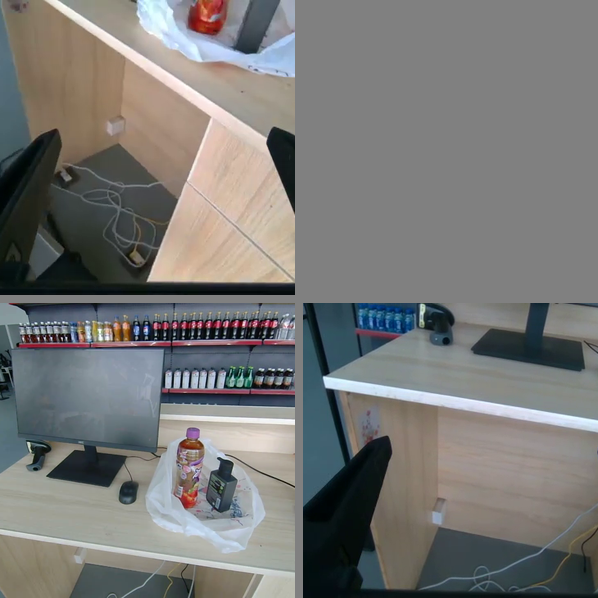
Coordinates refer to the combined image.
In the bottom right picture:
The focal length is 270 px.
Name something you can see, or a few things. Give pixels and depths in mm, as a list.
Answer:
- counter (486, 401): 371 mm

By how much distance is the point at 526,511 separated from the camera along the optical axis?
1.07 meters

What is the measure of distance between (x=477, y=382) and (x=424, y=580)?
92.0 cm

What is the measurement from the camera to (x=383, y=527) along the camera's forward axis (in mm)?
697

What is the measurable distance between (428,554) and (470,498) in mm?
301

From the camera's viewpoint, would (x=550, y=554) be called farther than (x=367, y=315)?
No

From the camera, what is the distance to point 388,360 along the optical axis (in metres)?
0.49

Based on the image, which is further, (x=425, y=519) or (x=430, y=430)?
(x=425, y=519)

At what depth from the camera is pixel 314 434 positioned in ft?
6.16

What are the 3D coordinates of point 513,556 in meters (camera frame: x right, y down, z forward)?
(0.273, 0.459, 1.118)

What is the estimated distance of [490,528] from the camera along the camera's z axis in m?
1.19

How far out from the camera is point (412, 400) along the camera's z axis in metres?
0.40

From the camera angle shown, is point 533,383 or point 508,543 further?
point 508,543

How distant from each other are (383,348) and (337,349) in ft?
7.25

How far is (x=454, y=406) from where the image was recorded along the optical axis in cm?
38.6

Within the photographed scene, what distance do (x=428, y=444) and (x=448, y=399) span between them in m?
0.49

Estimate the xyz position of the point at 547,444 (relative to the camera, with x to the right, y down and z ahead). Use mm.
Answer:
(319, -19, 852)

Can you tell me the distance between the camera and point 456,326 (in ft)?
2.22
